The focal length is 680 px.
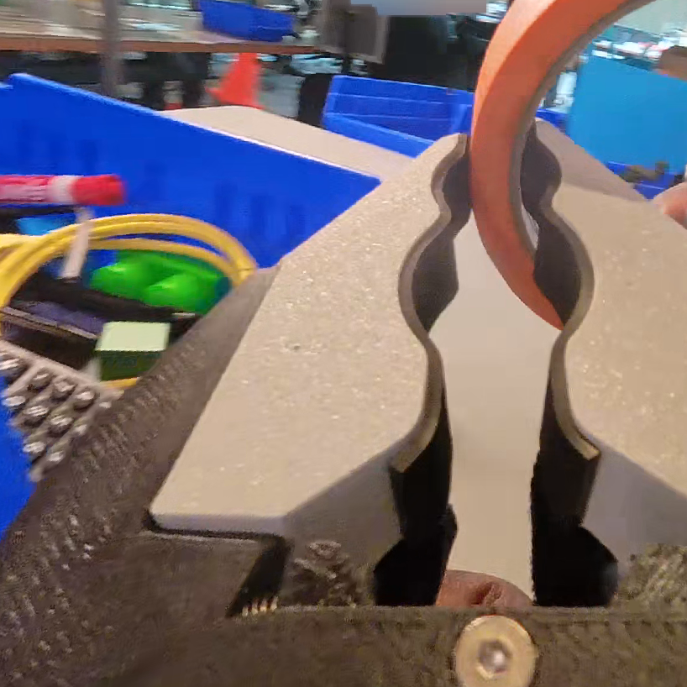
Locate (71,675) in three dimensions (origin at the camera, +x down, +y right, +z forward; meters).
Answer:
(0.024, -0.019, 0.065)

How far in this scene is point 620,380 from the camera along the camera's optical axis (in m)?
0.07

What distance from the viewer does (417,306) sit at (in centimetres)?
9.8

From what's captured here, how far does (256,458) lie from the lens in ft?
0.25

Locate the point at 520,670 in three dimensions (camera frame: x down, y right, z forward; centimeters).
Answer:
(2.4, 1.4, 5.5)

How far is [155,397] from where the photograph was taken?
85 mm

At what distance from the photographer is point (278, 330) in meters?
0.09

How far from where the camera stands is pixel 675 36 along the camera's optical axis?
4.18 metres

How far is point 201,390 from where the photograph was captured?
0.09m

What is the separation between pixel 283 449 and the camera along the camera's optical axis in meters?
0.08

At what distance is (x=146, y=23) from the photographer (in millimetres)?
2424

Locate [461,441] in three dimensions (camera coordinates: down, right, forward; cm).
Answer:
(4.3, 6.0, 33.3)
